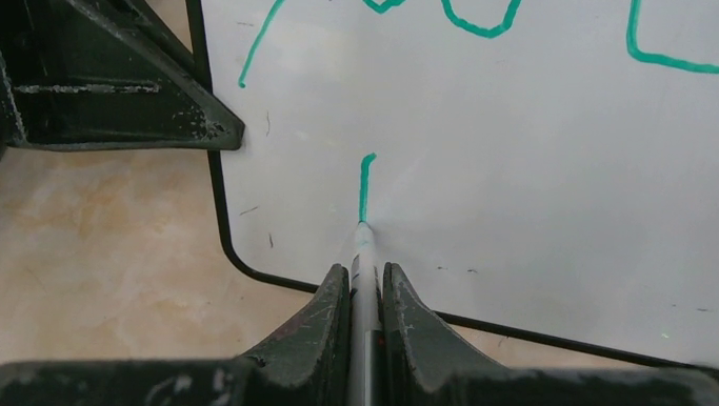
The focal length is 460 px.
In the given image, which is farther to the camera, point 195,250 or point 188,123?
point 195,250

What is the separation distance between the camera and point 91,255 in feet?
0.88

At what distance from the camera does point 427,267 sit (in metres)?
0.20

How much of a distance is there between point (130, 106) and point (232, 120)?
0.136ft

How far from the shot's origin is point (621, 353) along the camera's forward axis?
0.645 feet

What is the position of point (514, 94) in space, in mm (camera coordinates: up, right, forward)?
(38, 54, 157)

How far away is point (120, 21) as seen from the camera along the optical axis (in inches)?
7.13

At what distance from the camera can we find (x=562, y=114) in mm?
155

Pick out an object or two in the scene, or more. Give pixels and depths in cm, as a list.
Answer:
- green-ink marker [364,245]: 18.5 cm

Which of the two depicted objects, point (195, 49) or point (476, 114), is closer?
point (476, 114)

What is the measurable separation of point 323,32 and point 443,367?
5.25 inches

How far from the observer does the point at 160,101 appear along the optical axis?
0.627 ft

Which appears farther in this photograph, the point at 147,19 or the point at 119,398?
the point at 147,19

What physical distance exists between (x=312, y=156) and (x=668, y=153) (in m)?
0.13

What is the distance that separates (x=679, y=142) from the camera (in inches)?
5.83

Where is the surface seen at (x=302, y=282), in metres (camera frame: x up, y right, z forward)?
(-0.040, -0.028, 0.231)

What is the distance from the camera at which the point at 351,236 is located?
0.684 feet

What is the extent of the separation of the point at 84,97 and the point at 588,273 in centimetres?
22.0
